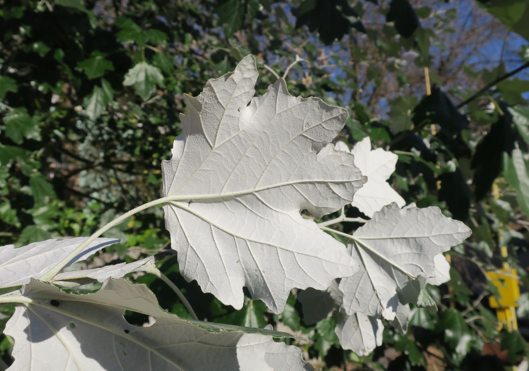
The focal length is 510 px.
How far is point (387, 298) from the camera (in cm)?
20.0
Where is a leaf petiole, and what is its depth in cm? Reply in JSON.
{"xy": [100, 233], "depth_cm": 17.1}
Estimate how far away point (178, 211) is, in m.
0.175
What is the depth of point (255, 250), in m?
0.168
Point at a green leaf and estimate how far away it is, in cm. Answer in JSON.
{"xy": [491, 155], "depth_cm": 35.8}
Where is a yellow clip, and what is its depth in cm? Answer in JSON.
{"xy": [505, 288], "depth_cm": 69.6}
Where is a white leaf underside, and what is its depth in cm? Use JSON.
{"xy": [127, 343], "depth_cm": 15.5}
